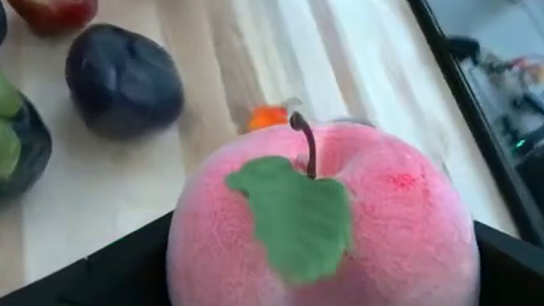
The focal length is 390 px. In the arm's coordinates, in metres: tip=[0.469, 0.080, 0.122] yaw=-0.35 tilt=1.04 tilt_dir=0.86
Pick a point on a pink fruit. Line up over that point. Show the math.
Pink fruit: at (321, 242)
Spot straight below the gripper: (316, 228)
Offset right in the picture: about -0.021 m
Offset up in the picture: about -0.018 m
Picture right, in the arm's axes = (cos(yaw), sin(yaw)) = (cos(-0.35), sin(-0.35)) = (0.939, -0.343)
Picture up, in the arm's axes = (-sin(yaw), cos(yaw)) = (0.343, 0.939)
Move = offset right * picture right + offset up * picture up = -0.021 * (0.939, -0.343) + (-0.018) * (0.343, 0.939) = (-0.026, -0.010) m
Goal = tip + move = (0.469, 0.080) + (-0.026, -0.010) = (0.443, 0.070) m
Distance to move = sqrt((-0.026)^2 + (-0.010)^2) = 0.028 m
Lined up already (within 0.02 m)? 0.028 >= 0.02, so no
